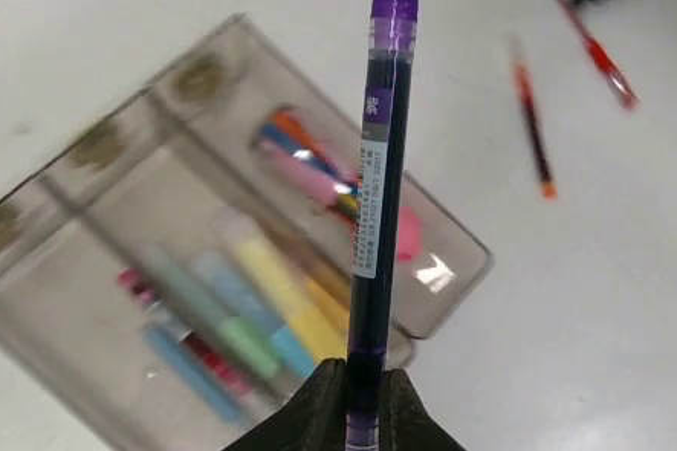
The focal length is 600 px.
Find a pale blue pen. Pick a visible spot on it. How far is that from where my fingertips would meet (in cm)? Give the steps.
Where the fingertips would meet: at (362, 377), depth: about 14.9 cm
Pale blue pen: at (158, 335), depth: about 38.1 cm
Ahead = object depth - fingertip depth = 38.1 - 14.9 = 23.2 cm
Right of the fingertips: about -13.9 cm
Down from the fingertips: about 0.0 cm
Distance = sqrt(ahead^2 + right^2 + down^2) = sqrt(23.2^2 + (-13.9)^2 + 0.0^2) = 27.0 cm
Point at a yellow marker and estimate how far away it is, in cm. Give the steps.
Position in the image: (242, 236)
Opposite edges: (266, 297), (296, 273)
Size in pixels = sqrt((296 - 266)^2 + (297 - 273)^2) = 38 px
Real size: about 2.4 cm
Depth = focal length * real size / size in pixels = 600 * 2.4 / 38 = 37.9 cm
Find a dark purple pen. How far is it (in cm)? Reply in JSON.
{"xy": [395, 9], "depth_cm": 11.7}
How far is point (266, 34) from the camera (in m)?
0.448
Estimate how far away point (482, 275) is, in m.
0.447
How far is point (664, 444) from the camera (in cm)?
45.3
